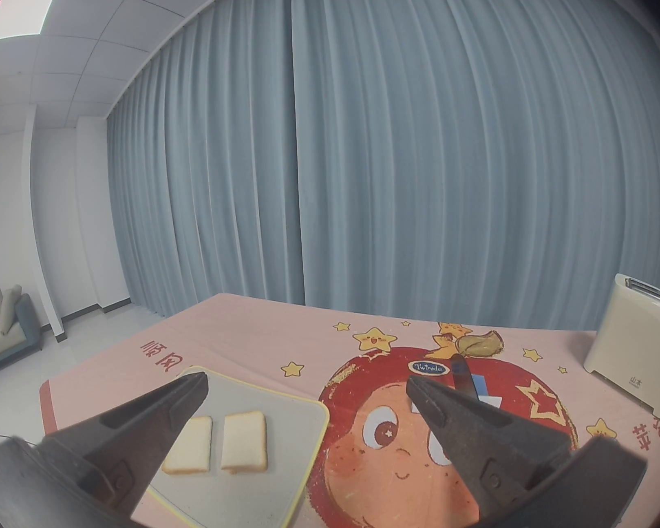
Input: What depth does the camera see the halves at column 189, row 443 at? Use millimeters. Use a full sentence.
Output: The depth of the halves at column 189, row 443 is 156 millimeters.
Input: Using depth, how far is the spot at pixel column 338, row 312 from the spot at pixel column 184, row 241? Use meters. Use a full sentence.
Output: Measured in 3D, the distance from the spot at pixel column 338, row 312 to the spot at pixel column 184, row 241 is 1.481 meters.
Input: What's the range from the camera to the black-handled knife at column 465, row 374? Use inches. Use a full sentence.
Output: Relative to the camera, the black-handled knife at column 465, row 374 sits at a depth of 8.4 inches.
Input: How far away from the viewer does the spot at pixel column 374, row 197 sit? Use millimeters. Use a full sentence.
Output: From the lens, the spot at pixel column 374, row 197 is about 920 millimeters away.
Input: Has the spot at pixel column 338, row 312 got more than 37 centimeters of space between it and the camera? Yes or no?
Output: Yes.
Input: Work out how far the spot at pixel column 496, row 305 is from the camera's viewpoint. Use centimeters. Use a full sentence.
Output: The depth of the spot at pixel column 496, row 305 is 79.9 centimeters.
